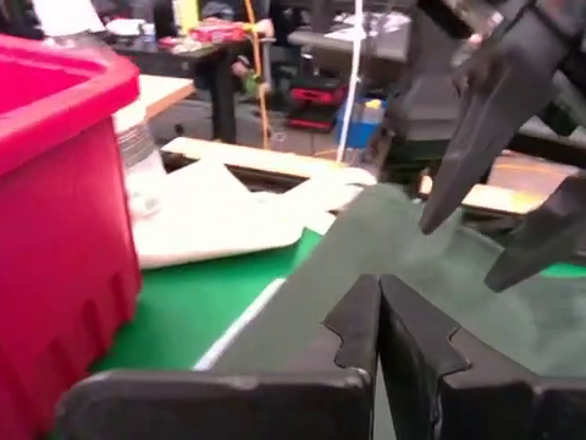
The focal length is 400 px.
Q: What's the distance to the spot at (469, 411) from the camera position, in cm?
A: about 4.5 cm
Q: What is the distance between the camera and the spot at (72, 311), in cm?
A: about 25.4 cm
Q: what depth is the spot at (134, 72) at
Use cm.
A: about 25.7 cm
